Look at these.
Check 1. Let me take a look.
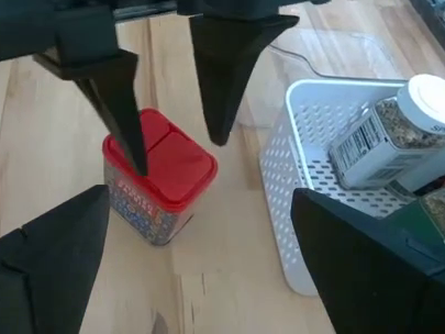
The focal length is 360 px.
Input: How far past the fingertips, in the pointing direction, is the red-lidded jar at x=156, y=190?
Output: 88mm
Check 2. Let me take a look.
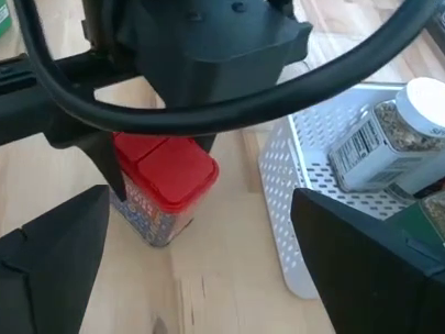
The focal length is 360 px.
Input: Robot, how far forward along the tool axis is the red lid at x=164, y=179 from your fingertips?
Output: 93mm
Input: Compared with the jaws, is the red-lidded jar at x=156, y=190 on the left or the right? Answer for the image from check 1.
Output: left
